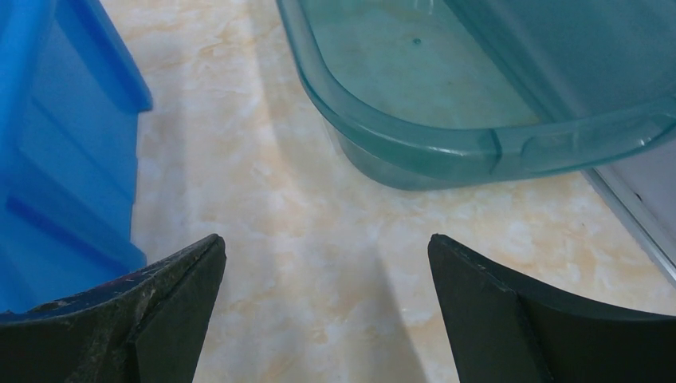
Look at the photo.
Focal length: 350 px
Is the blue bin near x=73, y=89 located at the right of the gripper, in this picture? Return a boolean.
False
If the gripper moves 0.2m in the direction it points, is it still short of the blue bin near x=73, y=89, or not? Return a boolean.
False
